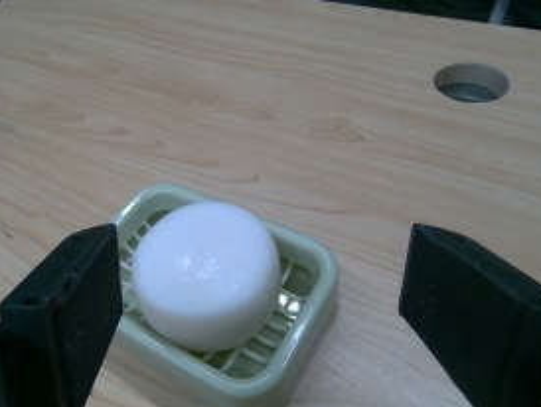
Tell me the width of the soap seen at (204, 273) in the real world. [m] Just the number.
0.066
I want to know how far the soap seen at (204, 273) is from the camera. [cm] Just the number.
17.9
